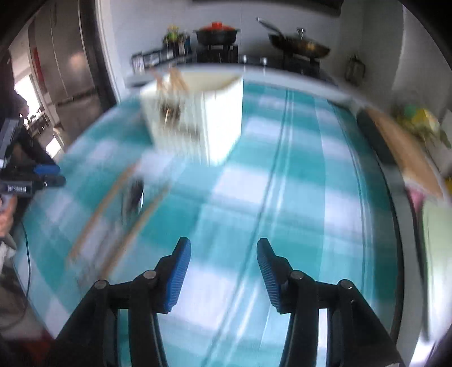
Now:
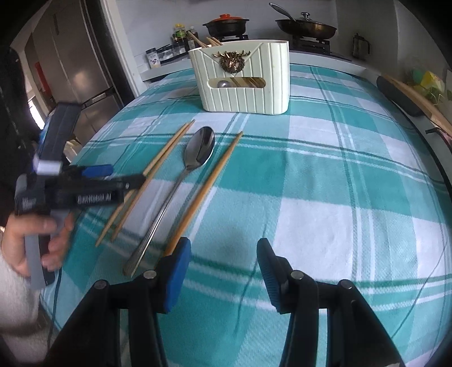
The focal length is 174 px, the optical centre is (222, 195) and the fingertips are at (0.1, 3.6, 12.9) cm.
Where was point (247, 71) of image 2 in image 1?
[182, 124]
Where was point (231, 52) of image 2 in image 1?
[169, 104]
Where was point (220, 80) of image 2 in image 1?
[163, 125]
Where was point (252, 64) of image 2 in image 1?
[187, 119]
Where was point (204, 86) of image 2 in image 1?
[152, 126]
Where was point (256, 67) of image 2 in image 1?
[190, 122]
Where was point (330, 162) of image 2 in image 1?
[240, 223]
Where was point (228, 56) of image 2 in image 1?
[167, 107]
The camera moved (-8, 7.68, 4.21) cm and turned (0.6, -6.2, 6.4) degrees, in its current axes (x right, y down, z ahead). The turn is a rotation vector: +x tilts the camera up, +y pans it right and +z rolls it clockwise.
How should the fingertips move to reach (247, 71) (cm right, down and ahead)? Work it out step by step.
Match in image 1: (182, 124)
Lens distortion: too large to triangulate
Depth ≈ 21.1 cm
Right of the camera ≈ 3.6 cm
Down from the camera ≈ -18.5 cm
Offset = (right, down, depth) - fingertips = (3.6, -18.5, 21.1) - (0.1, 3.6, 12.9) = (3.5, -22.1, 8.2) cm
Between the fingers? no
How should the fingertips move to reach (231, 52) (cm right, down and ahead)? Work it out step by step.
Match in image 1: (169, 104)
Lens distortion: too large to triangulate
Depth ≈ 19.0 cm
Right of the camera ≈ 1.3 cm
Down from the camera ≈ -20.7 cm
Offset = (right, down, depth) - fingertips = (1.3, -20.7, 19.0) - (0.1, 3.6, 12.9) = (1.2, -24.3, 6.1) cm
Between the fingers? no
